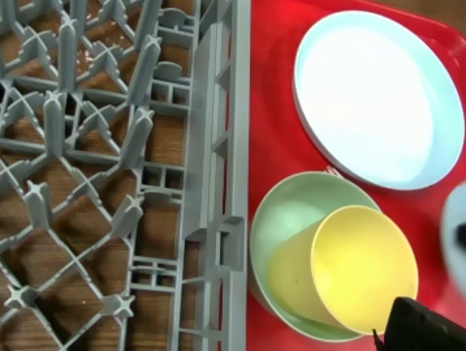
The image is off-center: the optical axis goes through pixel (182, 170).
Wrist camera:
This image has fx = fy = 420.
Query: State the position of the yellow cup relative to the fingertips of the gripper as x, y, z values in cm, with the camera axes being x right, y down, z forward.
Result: (12.0, 3.7, 21.3)
